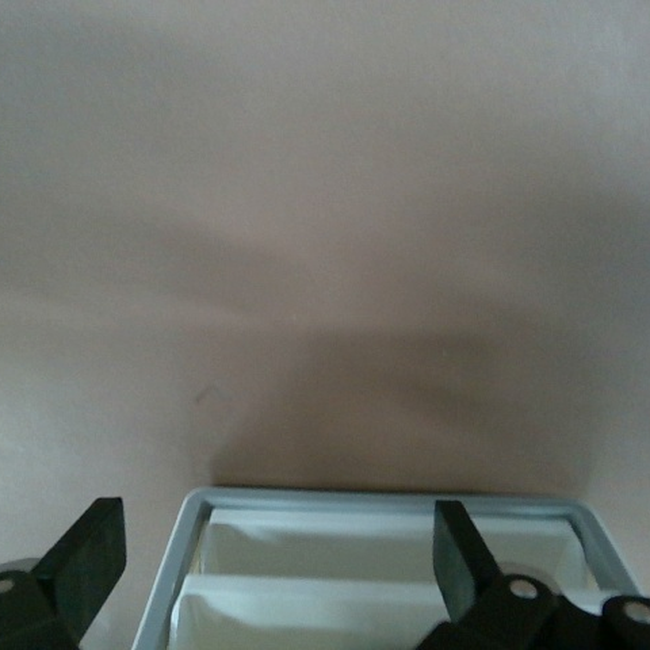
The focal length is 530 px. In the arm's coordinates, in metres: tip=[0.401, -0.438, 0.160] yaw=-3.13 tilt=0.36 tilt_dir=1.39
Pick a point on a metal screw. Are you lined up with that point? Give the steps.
Metal screw: at (637, 610)
Where the gripper would land: (312, 313)
Error right in the picture: about 0.074 m
Error up in the picture: about 0.037 m (as if seen from straight overhead; perspective puts the point's pixel below the landing spot)
Picture right, in the arm's axes = (cos(yaw), sin(yaw)) = (cos(-3.13), sin(-3.13)) = (-1.000, -0.012)
Picture up, in the arm's axes = (-sin(yaw), cos(yaw)) = (0.012, -1.000)
Move = error right * picture right + error up * picture up = 0.074 * (-1.000, -0.012) + 0.037 * (0.012, -1.000) = (-0.074, -0.038) m
Target = tip + move = (0.401, -0.438) + (-0.074, -0.038) = (0.327, -0.476) m
Distance to move = sqrt((-0.074)^2 + (-0.038)^2) = 0.083 m
Lined up (within 0.02 m)? 0.083 >= 0.02, so no
